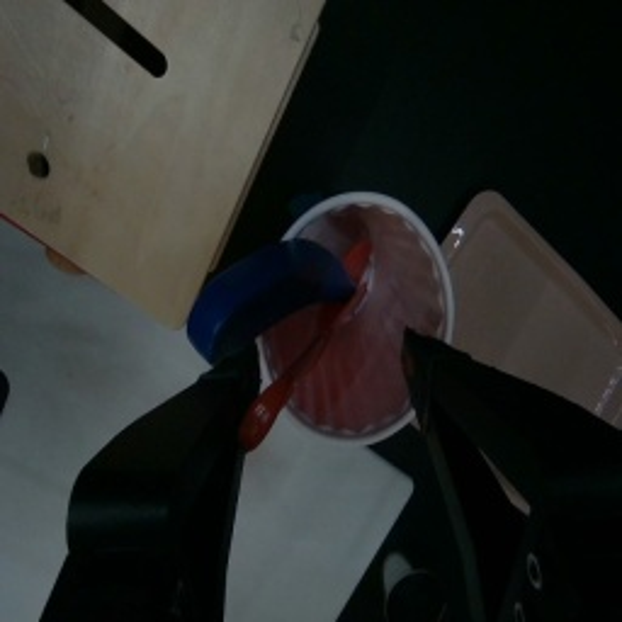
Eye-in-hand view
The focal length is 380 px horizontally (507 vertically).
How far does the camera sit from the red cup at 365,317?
roughly 28.1 cm
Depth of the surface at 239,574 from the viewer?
roughly 34.9 cm
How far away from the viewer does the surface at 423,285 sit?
roughly 21.9 cm
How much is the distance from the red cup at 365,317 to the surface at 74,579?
roughly 23.1 cm
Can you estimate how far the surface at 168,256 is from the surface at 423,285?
roughly 13.8 cm
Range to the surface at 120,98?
roughly 16.2 cm
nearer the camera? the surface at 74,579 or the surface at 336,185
the surface at 74,579
